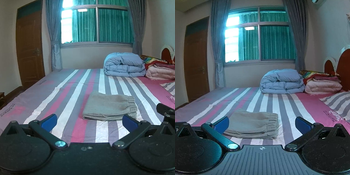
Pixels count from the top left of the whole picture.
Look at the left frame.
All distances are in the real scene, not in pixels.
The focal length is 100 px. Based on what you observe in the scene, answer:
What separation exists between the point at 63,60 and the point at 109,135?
1844 mm

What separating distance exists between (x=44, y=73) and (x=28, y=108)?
5.493 feet

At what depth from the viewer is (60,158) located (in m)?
0.044

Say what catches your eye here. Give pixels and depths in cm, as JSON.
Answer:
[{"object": "folded blue duvet", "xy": [124, 64], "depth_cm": 112.1}, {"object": "grey pants", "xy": [109, 105], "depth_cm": 54.1}, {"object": "striped bed", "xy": [65, 94], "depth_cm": 76.8}]

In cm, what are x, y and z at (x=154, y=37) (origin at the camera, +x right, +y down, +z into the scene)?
(136.9, -105.4, 152.0)

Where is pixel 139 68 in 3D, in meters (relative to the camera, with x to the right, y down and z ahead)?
(0.634, -0.243, 1.089)

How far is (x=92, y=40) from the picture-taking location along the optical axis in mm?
1884

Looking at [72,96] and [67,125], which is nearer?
[67,125]

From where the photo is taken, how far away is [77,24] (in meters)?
1.775

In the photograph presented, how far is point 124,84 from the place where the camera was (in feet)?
3.005

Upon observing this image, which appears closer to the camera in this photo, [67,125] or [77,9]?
[67,125]

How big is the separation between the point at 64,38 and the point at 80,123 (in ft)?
6.389

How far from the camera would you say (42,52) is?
1.910 m

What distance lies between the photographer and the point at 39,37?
5.780ft

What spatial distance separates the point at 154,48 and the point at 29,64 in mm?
2781

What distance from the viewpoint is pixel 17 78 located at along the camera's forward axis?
2110 mm

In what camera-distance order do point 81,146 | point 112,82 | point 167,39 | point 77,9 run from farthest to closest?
1. point 77,9
2. point 167,39
3. point 112,82
4. point 81,146

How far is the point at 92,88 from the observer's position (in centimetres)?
85.2
